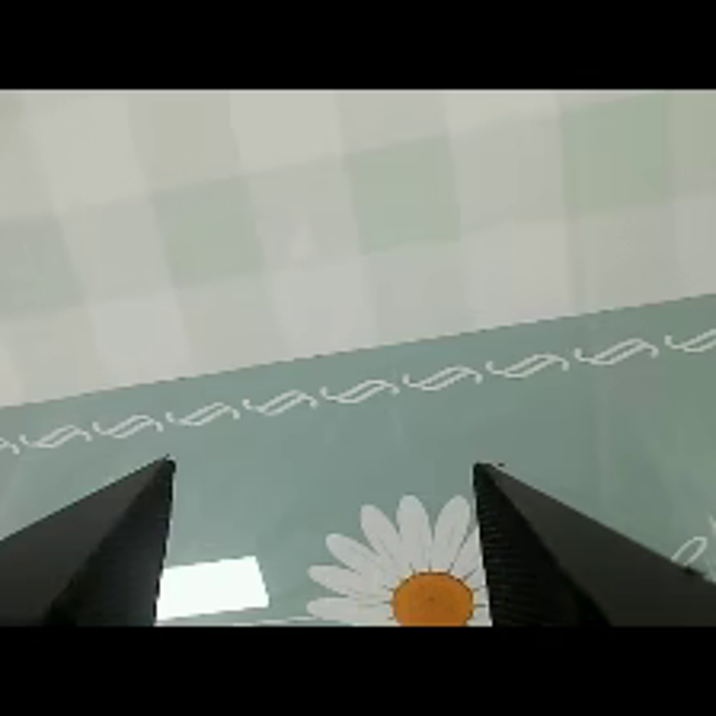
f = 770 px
**Guess how far the point at [119, 353] is from the lens. Reply in plain English.**
Maybe 329 mm.

**Tell me the distance from the viewpoint to the point at [302, 171]. Reply in plain English.**
It's about 294 mm away.

**If you measured from the camera, would the point at [215, 532] or the point at [589, 340] be closer? Reply in plain English.**
The point at [589, 340] is closer to the camera.

**Tell me the distance from the camera to the point at [493, 222]. Reply in plain English.**
The depth is 294 mm.

**What's the spatial distance between the point at [119, 353] and the point at [302, 171]? Reply in plain English.**
Roughly 111 mm.

**I want to know how far the point at [519, 298] is from the camera. Reply in plain English.**
I'd estimate 304 mm.

**How far off is the point at [471, 417] from whoever took this picture? Reply in plain English.**
Approximately 325 mm.

